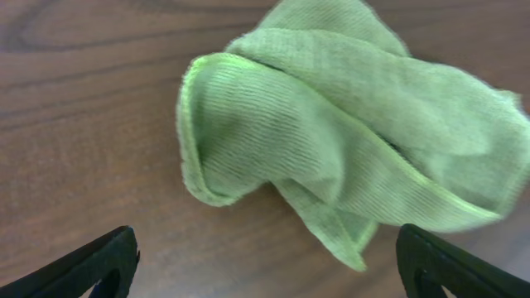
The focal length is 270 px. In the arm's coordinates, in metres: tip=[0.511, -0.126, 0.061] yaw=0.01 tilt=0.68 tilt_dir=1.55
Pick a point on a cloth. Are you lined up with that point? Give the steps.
Cloth: pixel (385, 140)
Spot straight below the gripper: (260, 234)
Gap right in the picture: about 0.069 m
Gap up in the picture: about 0.051 m
Picture right, in the arm's axes = (cos(yaw), sin(yaw)) = (cos(0.01), sin(0.01)) = (1.000, 0.010)
Picture up, in the arm's axes = (-sin(yaw), cos(yaw)) = (-0.010, 1.000)
Move = gap right * picture right + gap up * picture up = 0.069 * (1.000, 0.010) + 0.051 * (-0.010, 1.000) = (0.068, 0.052) m
New position = tip + move = (0.511, -0.126) + (0.068, 0.052) = (0.579, -0.074) m
Length of the move = sqrt(0.068^2 + 0.052^2) = 0.086 m
Lined up (within 0.02 m)? 0.086 >= 0.02, so no
